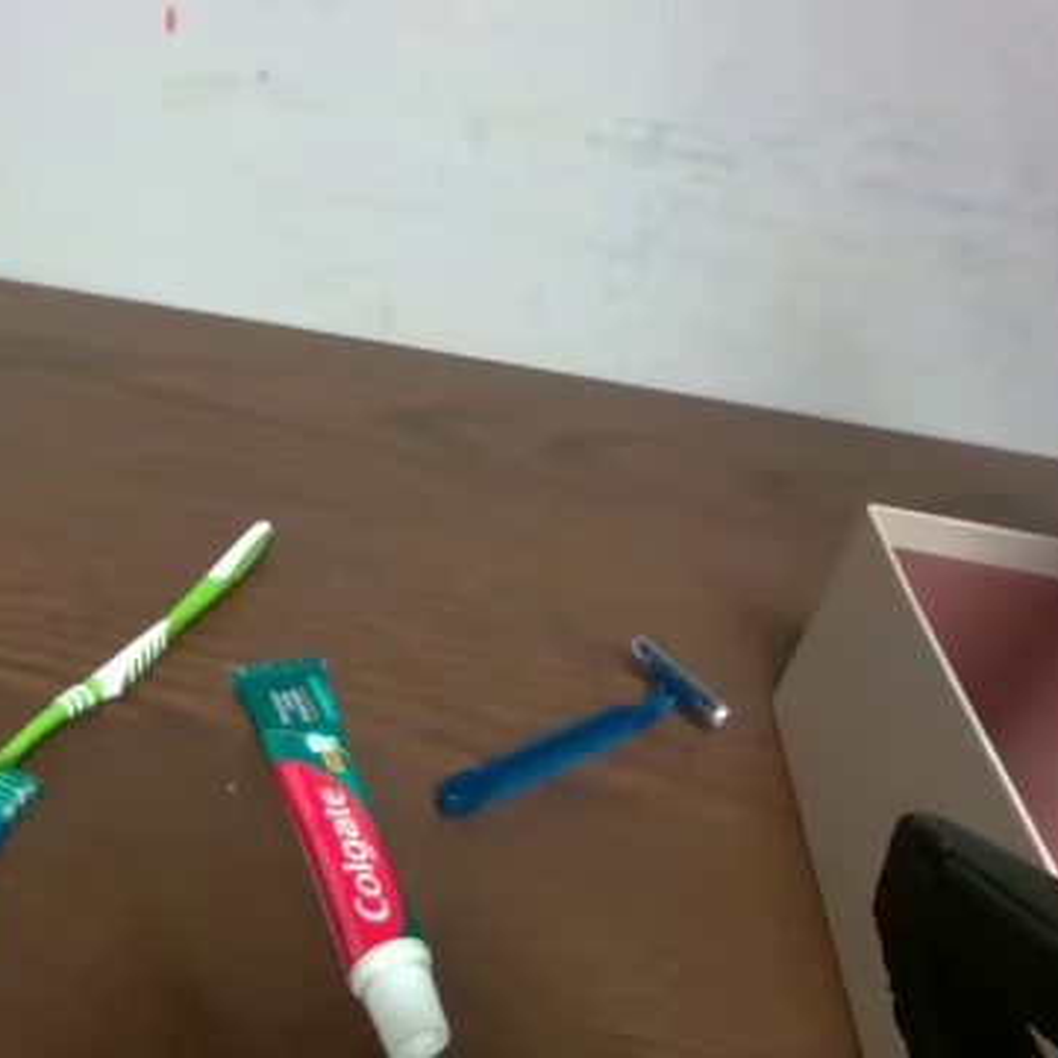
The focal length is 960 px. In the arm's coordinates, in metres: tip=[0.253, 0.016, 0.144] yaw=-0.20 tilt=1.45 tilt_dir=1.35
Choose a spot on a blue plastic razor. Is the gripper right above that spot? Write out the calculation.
Blue plastic razor: at (545, 759)
Spot straight below the gripper: below the image
Error right in the image ≈ 0.071 m
Error up in the image ≈ 0.166 m
Image right, in the arm's axes = (cos(yaw), sin(yaw)) = (cos(-0.20), sin(-0.20)) = (0.980, -0.199)
Image up, in the arm's axes = (-sin(yaw), cos(yaw)) = (0.199, 0.980)
Move = error right × image right + error up × image up = 0.071 × (0.980, -0.199) + 0.166 × (0.199, 0.980) = (0.103, 0.149) m
Target = tip + move = (0.253, 0.016) + (0.103, 0.149) = (0.356, 0.165) m
Distance to move = √(0.103² + 0.149²) = 0.181 m
Lined up (within 0.02 m)? 0.181 ≥ 0.02, so no
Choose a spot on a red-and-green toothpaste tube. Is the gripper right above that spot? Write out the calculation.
Red-and-green toothpaste tube: at (283, 689)
Spot straight below the gripper: below the image
Error right in the image ≈ -0.019 m
Error up in the image ≈ 0.180 m
Image right, in the arm's axes = (cos(yaw), sin(yaw)) = (cos(-0.20), sin(-0.20)) = (0.980, -0.199)
Image up, in the arm's axes = (-sin(yaw), cos(yaw)) = (0.199, 0.980)
Move = error right × image right + error up × image up = -0.019 × (0.980, -0.199) + 0.180 × (0.199, 0.980) = (0.017, 0.180) m
Target = tip + move = (0.253, 0.016) + (0.017, 0.180) = (0.270, 0.196) m
Distance to move = √(0.017² + 0.180²) = 0.181 m
Lined up (within 0.02 m)? 0.181 ≥ 0.02, so no
